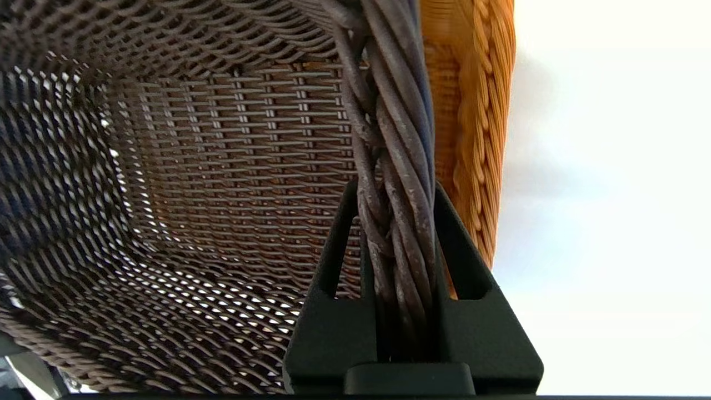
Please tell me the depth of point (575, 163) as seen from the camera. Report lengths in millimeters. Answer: 269 millimeters
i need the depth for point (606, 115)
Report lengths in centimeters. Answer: 25.1 centimeters
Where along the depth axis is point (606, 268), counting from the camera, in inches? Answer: 11.1 inches
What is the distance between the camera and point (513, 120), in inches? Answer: 11.0 inches
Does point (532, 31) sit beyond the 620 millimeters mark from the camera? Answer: No
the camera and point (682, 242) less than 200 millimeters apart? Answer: No
